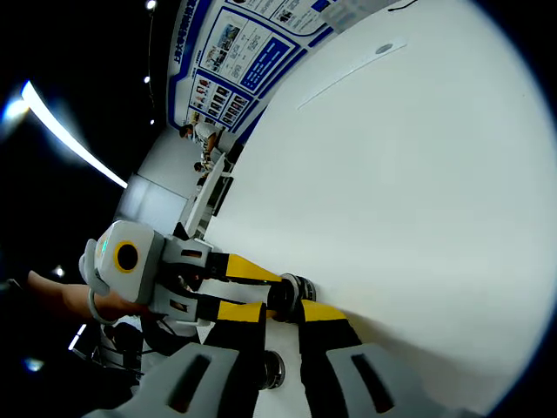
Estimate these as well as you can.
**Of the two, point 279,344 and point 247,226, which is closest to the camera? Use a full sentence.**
Looking at point 279,344 and point 247,226, the camera sits closer to point 279,344.

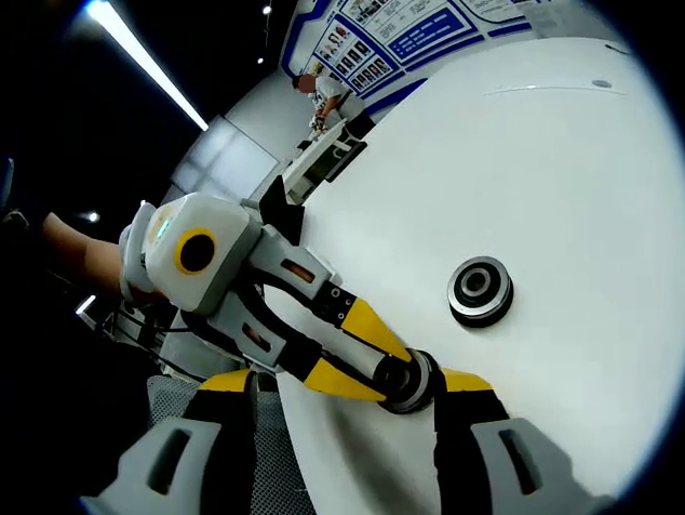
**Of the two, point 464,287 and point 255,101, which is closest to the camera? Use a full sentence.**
Looking at point 464,287 and point 255,101, the camera sits closer to point 464,287.

